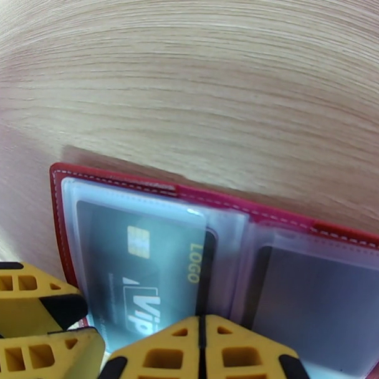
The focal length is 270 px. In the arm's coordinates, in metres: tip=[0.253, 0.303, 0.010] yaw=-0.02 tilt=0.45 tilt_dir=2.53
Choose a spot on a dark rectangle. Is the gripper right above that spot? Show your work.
Dark rectangle: pixel (328, 292)
Where the gripper would land: (212, 317)
Error right in the picture ≈ 0.040 m
Error up in the picture ≈ 0.024 m
Picture right, in the arm's axes = (cos(yaw), sin(yaw)) = (cos(-0.02), sin(-0.02)) = (1.000, -0.020)
Picture up, in the arm's axes = (-sin(yaw), cos(yaw)) = (0.020, 1.000)
Move = error right × picture right + error up × picture up = 0.040 × (1.000, -0.020) + 0.024 × (0.020, 1.000) = (0.040, 0.023) m
Target = tip + move = (0.253, 0.303) + (0.040, 0.023) = (0.293, 0.326) m
Length of the move = √(0.040² + 0.023²) = 0.046 m
Lined up (within 0.02 m)? 0.046 ≥ 0.02, so no
